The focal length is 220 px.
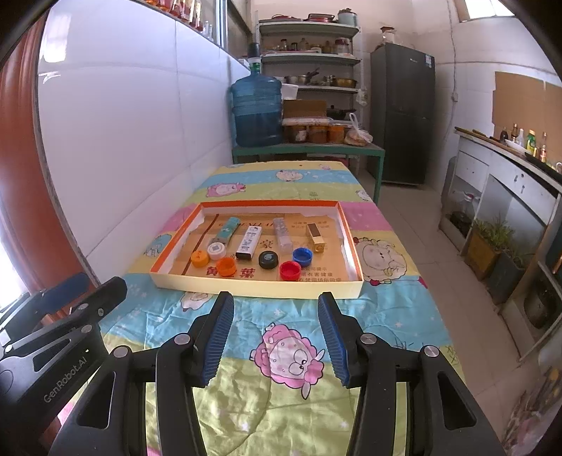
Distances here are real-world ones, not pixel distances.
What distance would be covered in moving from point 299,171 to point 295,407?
0.668 m

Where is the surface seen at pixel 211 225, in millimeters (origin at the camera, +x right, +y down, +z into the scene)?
(-141, -5, 430)

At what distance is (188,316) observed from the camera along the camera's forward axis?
0.811 ft

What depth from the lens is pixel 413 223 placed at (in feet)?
4.557

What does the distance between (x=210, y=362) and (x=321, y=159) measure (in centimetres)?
181.3

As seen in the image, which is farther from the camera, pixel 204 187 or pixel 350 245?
pixel 204 187

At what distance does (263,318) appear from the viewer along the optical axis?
0.248 metres

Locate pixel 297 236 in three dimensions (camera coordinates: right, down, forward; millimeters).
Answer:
(30, 14, 388)

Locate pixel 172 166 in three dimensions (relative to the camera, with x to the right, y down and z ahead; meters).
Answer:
(-0.283, -0.165, 0.507)

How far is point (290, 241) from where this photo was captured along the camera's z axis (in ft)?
1.127

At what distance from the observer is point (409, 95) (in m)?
1.491

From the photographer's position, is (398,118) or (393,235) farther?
(398,118)

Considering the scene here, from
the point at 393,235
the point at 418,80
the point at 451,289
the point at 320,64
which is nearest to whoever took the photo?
the point at 393,235

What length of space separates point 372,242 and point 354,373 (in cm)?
34.3

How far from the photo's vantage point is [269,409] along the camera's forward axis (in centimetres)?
15.2

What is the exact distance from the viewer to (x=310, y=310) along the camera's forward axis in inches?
10.08

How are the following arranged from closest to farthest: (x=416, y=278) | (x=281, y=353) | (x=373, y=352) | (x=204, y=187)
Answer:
(x=373, y=352), (x=281, y=353), (x=416, y=278), (x=204, y=187)

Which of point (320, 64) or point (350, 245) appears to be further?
point (320, 64)

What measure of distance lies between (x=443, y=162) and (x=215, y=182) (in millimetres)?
2161

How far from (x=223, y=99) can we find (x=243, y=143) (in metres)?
0.274

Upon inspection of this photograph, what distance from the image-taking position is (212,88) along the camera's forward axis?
73.6 cm

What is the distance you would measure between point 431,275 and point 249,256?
42.58 inches

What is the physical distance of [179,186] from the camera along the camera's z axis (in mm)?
550
